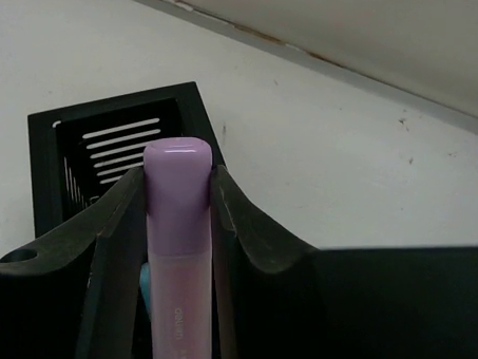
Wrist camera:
(1) Quick one: lateral offset from the jaws to the organizer at (114, 143)? (in centimetres)
Solution: Left 4.8 cm.
(2) What's the approach distance from the fingertips to the organizer at (114, 143)? (in centimetres)
Solution: About 8.8 cm.
(3) How far are the fingers' ends from the purple highlighter at (175, 234)? (in centimetres)
Solution: About 2.0 cm.
